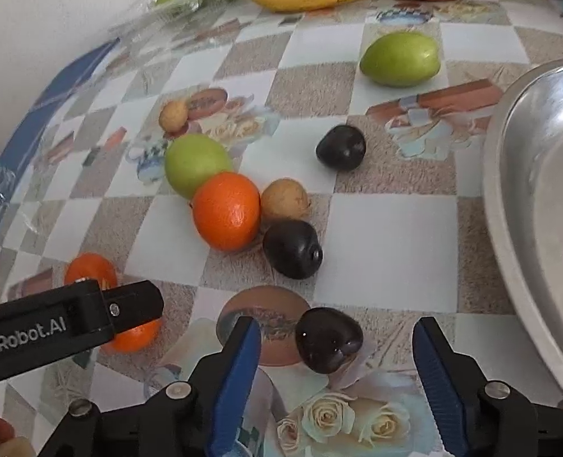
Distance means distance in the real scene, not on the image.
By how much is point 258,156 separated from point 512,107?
0.152 meters

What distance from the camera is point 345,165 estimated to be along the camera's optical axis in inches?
6.94

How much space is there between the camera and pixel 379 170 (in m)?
0.181

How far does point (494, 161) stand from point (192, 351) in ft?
0.555

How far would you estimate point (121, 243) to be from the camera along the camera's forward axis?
226 mm

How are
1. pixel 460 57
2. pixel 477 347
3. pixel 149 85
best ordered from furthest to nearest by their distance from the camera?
pixel 149 85 → pixel 460 57 → pixel 477 347

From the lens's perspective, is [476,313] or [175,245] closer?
[476,313]

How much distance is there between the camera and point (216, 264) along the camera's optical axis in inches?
7.38

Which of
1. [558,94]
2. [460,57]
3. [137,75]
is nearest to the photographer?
[558,94]

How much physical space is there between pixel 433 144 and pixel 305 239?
9.5cm

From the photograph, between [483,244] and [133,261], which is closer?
[483,244]

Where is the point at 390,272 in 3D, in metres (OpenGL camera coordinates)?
(0.049, -0.020, -0.150)

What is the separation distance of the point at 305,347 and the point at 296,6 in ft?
1.070

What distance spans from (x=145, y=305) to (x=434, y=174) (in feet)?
0.513

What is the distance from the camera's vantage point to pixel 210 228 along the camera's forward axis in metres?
0.163

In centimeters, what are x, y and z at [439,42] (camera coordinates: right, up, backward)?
(11.7, 14.6, -21.8)

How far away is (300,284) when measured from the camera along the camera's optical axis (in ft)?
0.538

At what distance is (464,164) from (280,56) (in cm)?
18.4

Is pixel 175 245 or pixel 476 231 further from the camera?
pixel 175 245

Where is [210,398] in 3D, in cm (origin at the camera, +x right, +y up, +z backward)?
(-1.8, -4.1, -7.6)

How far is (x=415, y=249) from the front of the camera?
151mm

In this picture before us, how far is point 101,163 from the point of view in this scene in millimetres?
294

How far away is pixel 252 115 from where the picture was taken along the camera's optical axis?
24.3 cm
